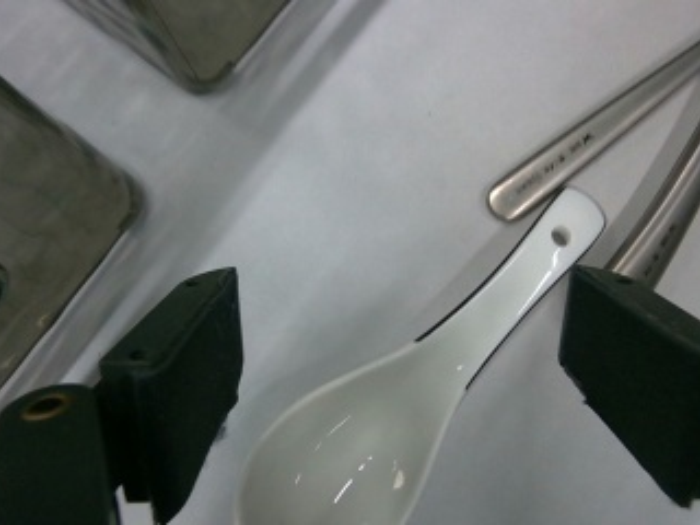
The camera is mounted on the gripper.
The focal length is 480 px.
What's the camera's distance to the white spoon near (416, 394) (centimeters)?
13.7 centimeters.
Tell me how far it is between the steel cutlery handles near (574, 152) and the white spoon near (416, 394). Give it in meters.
0.090 meters.
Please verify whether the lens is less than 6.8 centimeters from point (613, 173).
No.
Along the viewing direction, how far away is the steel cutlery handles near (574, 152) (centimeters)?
14.6 centimeters.
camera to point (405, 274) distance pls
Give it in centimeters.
14.3 centimeters.
